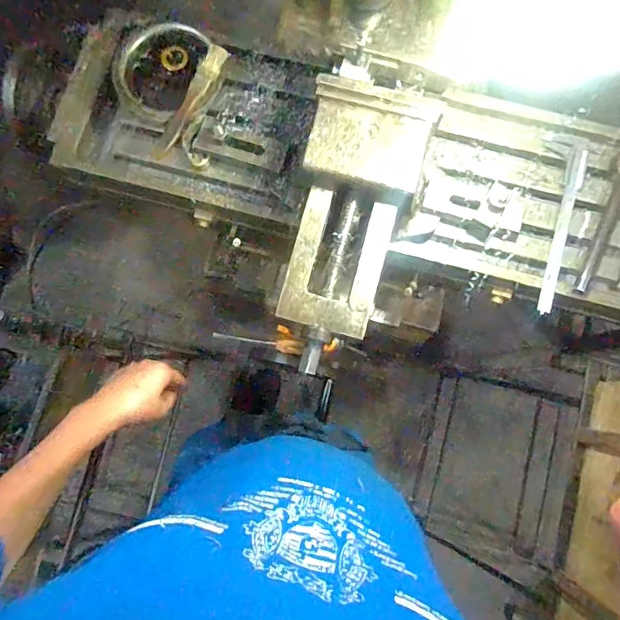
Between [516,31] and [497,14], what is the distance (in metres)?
0.034

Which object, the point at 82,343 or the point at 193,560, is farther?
the point at 82,343

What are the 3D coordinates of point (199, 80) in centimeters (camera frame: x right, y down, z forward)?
(-13.5, -28.0, 57.8)

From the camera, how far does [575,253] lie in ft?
1.944

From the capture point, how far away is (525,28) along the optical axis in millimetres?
617

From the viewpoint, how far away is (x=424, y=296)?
81.5 cm

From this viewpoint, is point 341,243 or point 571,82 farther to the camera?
point 571,82

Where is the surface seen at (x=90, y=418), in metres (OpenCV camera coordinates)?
(-0.223, 0.110, 0.481)

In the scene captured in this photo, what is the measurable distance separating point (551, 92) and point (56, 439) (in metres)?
0.718

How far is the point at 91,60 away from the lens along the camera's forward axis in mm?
626

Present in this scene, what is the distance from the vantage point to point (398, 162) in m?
0.487

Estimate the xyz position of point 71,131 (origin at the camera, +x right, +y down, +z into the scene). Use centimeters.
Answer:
(-31.5, -23.6, 62.5)

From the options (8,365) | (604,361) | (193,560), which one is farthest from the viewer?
(8,365)

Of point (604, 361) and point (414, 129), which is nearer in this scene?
point (414, 129)

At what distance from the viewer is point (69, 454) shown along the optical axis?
46.0cm

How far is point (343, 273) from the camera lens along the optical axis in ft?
1.693

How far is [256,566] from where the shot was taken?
271 millimetres

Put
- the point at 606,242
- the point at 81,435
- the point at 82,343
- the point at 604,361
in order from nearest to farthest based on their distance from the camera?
the point at 81,435 → the point at 606,242 → the point at 604,361 → the point at 82,343

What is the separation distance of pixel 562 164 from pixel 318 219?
339 millimetres

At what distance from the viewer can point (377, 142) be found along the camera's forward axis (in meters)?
0.490

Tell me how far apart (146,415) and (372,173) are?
36.5 cm

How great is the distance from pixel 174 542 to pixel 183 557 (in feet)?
0.043

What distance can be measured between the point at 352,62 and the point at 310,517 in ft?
1.417
